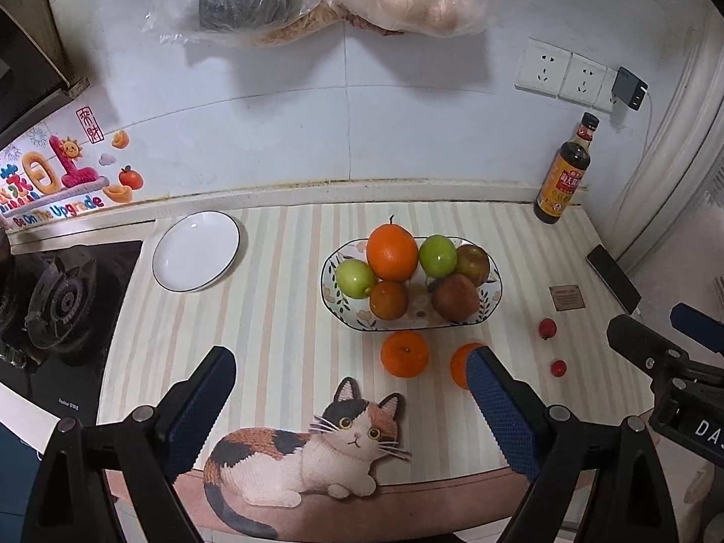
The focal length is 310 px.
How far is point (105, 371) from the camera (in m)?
0.387
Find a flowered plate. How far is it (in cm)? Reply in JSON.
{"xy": [353, 313], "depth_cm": 43.9}
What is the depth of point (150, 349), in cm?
41.6
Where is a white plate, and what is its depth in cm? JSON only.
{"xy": [197, 249], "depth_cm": 51.8}
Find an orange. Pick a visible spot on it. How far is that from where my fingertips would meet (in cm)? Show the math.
Where the fingertips would meet: pixel (347, 341), depth ≈ 13.1 cm
Orange: pixel (403, 351), depth ≈ 36.7 cm
Ahead = object depth − fingertip depth = 36.7 − 13.1 = 23.6 cm
Right of the fingertips ≈ 6.9 cm
Down from the fingertips ≈ 7.7 cm
Total distance = √(ahead² + right² + down²) = √(23.6² + 6.9² + 7.7²) = 25.8 cm
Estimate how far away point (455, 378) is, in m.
0.362
